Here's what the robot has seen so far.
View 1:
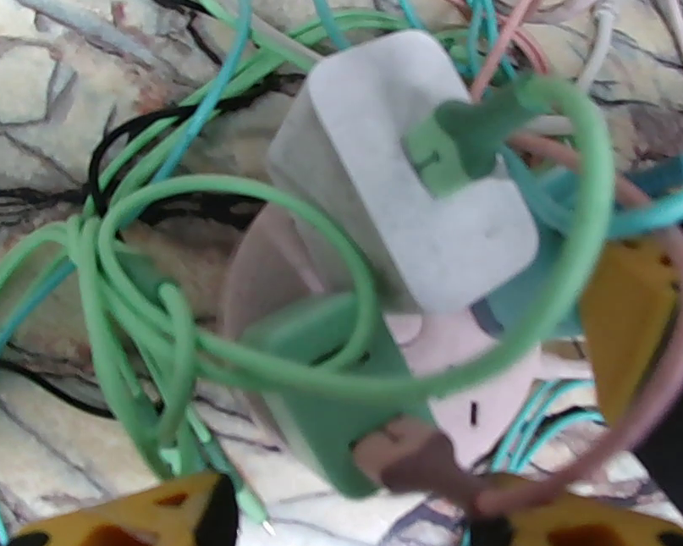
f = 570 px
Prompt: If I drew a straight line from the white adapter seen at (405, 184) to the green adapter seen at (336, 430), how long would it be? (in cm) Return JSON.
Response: {"answer_cm": 4.8}

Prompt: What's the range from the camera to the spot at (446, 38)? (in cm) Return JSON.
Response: {"answer_cm": 20.3}

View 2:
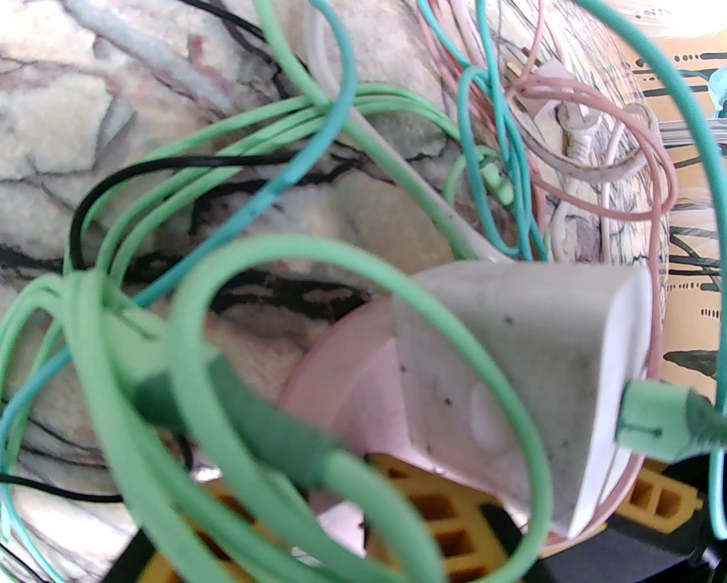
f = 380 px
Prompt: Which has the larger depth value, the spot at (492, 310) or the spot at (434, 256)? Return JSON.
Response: {"answer": "spot at (434, 256)"}

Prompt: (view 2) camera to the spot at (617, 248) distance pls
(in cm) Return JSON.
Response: {"answer_cm": 25.3}

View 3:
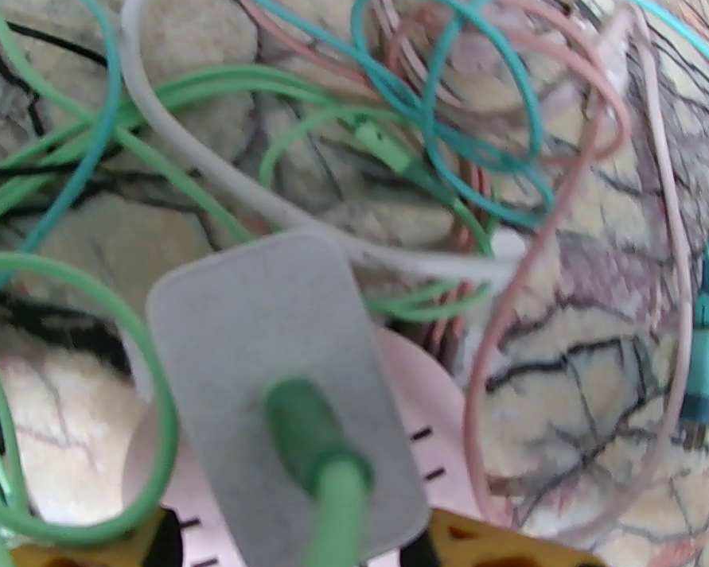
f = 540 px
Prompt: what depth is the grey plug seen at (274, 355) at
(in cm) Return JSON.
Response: {"answer_cm": 7.4}

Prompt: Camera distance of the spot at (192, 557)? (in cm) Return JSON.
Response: {"answer_cm": 12.2}

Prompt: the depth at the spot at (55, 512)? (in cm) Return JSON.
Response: {"answer_cm": 13.5}

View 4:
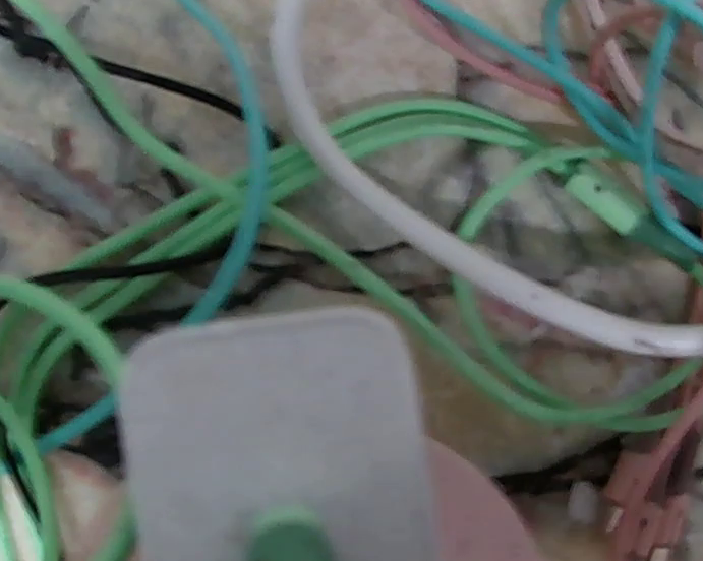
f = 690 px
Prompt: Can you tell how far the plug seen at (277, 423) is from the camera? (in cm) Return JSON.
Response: {"answer_cm": 6.9}

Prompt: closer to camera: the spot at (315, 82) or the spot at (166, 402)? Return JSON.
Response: {"answer": "spot at (166, 402)"}

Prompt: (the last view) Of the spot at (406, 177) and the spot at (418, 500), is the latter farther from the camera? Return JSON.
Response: {"answer": false}

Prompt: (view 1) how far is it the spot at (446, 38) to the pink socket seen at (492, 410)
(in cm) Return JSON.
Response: {"answer_cm": 13.8}

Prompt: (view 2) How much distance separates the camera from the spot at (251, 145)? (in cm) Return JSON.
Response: {"answer_cm": 9.8}

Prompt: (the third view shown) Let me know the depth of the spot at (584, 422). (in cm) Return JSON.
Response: {"answer_cm": 20.8}

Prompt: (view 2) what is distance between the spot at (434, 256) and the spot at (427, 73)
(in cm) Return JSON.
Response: {"answer_cm": 7.4}

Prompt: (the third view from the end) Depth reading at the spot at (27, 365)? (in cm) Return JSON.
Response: {"answer_cm": 7.3}

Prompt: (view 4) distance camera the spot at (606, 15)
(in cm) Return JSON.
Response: {"answer_cm": 17.1}

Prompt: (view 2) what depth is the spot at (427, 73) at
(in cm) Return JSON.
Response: {"answer_cm": 13.2}

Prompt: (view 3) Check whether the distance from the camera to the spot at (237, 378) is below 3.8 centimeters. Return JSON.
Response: {"answer": false}

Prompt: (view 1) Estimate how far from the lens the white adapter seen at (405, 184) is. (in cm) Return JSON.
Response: {"answer_cm": 10.4}

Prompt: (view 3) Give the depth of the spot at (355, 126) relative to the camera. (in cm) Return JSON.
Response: {"answer_cm": 16.5}

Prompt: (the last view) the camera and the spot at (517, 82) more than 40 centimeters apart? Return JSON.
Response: {"answer": false}

